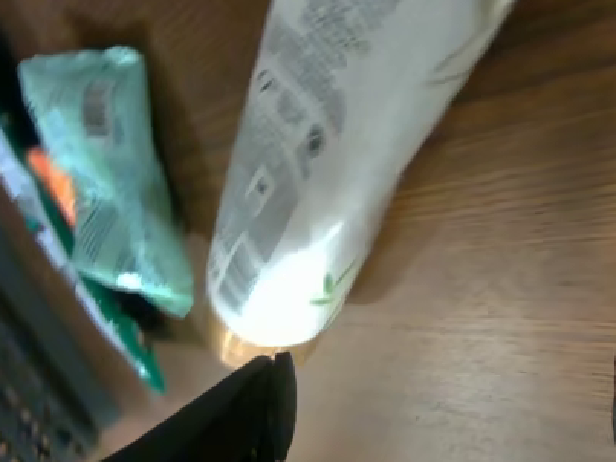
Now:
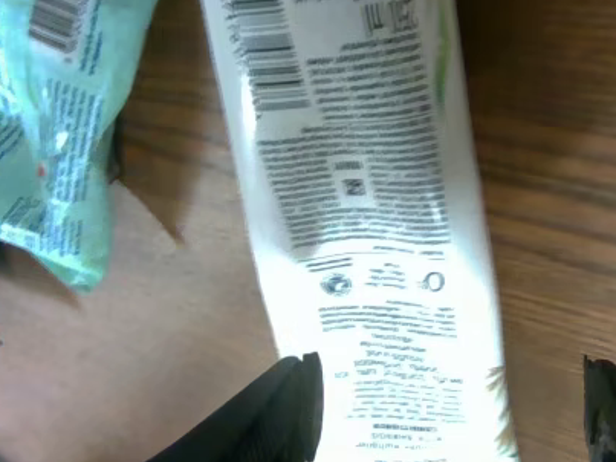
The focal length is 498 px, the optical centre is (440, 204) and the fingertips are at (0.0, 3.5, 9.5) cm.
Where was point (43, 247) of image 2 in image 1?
[142, 282]
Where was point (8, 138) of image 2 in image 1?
[111, 215]
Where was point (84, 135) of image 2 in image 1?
[132, 189]
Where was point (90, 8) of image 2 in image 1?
[110, 102]
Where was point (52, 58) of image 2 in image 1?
[101, 144]
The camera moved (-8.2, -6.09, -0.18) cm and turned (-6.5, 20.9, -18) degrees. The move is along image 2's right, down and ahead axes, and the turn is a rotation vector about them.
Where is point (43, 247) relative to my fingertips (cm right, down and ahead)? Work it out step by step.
Same point in image 1: (142, 282)
Lens distortion: small
Corrected for the turn = (142, 282) rotated by (6.5, -20.9, 18) degrees = (-195, 75)
Parallax in x = -195 - 43 = -238 px
Pixels from centre = -195 - 440 = -635 px
Depth = (focal length * move right - pixels from centre * move ahead) / parallax = (498 * (-8.2) - (-635) * (-0.18)) / (-238) = (-4083.6 - 114.3) / (-238) = -4197.9 / (-238) = 17.6 cm
Right of the camera ~ -14.2 cm
Down from the camera ~ 1.5 cm
From the fingertips = (right, down, depth) - fingertips = (-14.2, 1.5, 17.6) - (0.0, 3.5, 9.5) = (-14.2, -2.0, 8.1) cm
If I closed now, would that point be between the fingertips? no
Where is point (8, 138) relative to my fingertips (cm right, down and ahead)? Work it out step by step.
Same point in image 1: (111, 215)
Lens distortion: small
Corrected for the turn = (111, 215) rotated by (6.5, -20.9, 18) degrees = (-231, -35)
Parallax in x = -231 - 8 = -239 px
Pixels from centre = -231 - 440 = -671 px
Depth = (focal length * move right - pixels from centre * move ahead) / parallax = (498 * (-8.2) - (-671) * (-0.18)) / (-239) = (-4083.6 - 120.78) / (-239) = -4204.38 / (-239) = 17.6 cm
Right of the camera ~ -15.5 cm
Down from the camera ~ -2.4 cm
From the fingertips = (right, down, depth) - fingertips = (-15.5, -2.4, 17.6) - (0.0, 3.5, 9.5) = (-15.5, -5.9, 8.1) cm
If I closed now, would that point be between the fingertips? no
